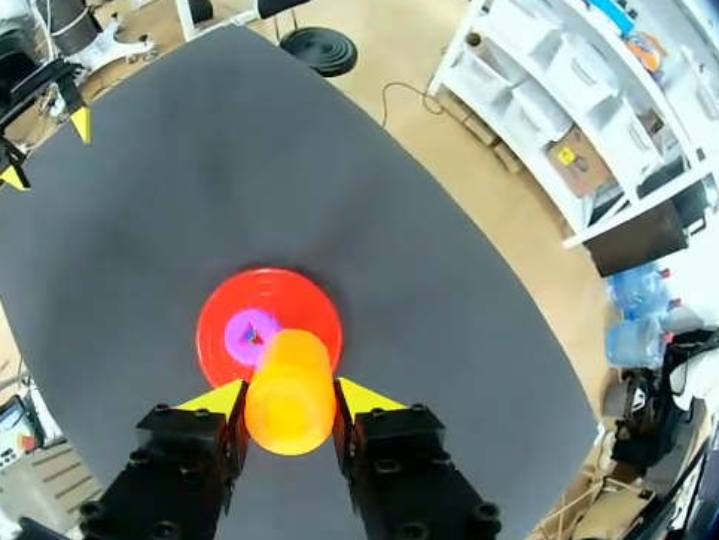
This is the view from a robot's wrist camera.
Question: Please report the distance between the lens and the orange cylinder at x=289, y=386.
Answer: Roughly 10.2 cm.

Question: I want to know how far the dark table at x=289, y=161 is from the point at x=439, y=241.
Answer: Roughly 24.0 cm.

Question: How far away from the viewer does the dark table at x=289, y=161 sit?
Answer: Roughly 41.9 cm.

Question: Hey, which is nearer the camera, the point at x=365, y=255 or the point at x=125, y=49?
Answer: The point at x=365, y=255.

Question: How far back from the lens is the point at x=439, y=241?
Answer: Roughly 43.8 cm.

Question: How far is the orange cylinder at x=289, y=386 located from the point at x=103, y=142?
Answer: Roughly 53.2 cm.

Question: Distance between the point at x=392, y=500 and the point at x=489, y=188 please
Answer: Roughly 157.7 cm.

